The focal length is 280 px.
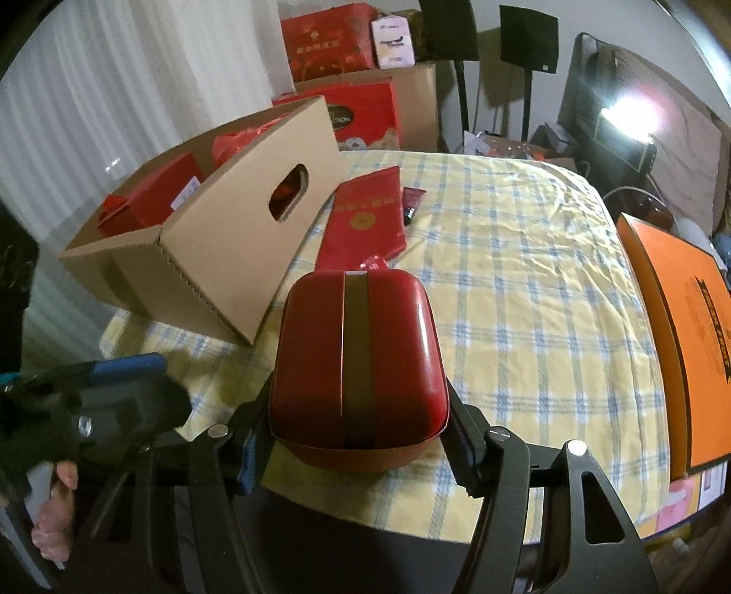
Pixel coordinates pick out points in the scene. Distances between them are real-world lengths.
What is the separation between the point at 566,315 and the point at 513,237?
8.9 centimetres

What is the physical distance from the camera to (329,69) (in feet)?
1.779

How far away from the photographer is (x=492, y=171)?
0.296 m

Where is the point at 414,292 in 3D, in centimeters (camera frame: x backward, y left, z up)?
(-11.0, -2.2, 0.4)

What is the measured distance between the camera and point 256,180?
0.176 metres

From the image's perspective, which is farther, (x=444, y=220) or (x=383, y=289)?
(x=444, y=220)

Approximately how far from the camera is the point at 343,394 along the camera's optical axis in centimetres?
8.3

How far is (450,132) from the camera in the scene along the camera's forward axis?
918mm

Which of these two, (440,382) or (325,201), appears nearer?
(440,382)

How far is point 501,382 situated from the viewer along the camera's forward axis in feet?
0.504

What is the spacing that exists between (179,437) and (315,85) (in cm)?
80.1

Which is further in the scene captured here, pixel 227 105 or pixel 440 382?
pixel 227 105

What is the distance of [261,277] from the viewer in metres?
0.201

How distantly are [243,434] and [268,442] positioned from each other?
16 millimetres

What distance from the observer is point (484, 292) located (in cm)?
19.7

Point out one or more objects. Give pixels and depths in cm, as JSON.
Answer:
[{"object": "red tin", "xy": [359, 366], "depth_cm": 8.9}]

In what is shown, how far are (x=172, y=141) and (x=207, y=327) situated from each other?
44.5 centimetres

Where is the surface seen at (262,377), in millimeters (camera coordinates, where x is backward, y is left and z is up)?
(-182, 67, -52)
